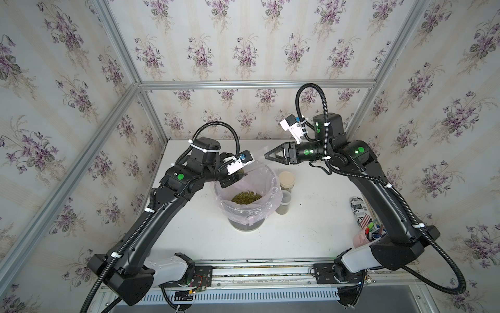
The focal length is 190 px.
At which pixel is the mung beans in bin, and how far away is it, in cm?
(245, 198), 93.3 cm
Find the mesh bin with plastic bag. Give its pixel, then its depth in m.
(247, 204), 0.659 m
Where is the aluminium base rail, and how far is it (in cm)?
(267, 282), 73.8 cm
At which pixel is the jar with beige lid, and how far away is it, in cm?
(287, 182), 85.6 cm
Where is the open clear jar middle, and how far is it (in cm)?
(283, 209), 91.2 cm
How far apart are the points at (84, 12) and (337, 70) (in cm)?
106.6
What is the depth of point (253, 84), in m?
0.96
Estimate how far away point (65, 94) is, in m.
0.60
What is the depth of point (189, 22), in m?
0.79
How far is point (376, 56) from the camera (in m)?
0.90
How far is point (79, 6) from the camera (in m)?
0.66
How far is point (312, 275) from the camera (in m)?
0.75
